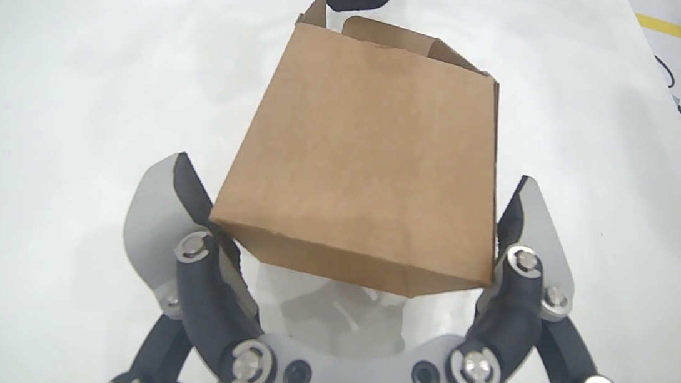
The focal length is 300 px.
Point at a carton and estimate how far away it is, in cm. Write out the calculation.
Location: (364, 168)
Edge pixels: (256, 112), (495, 209)
Apparent size = √((495 - 256)² + (209 - 112)²) = 258 px
Real size ≈ 8.2 cm
Depth = focal length × real size / apparent size = 300 × 8.2 / 258 = 9.5 cm
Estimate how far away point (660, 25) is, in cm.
132.7
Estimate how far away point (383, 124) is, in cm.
10.0
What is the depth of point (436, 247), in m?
0.085
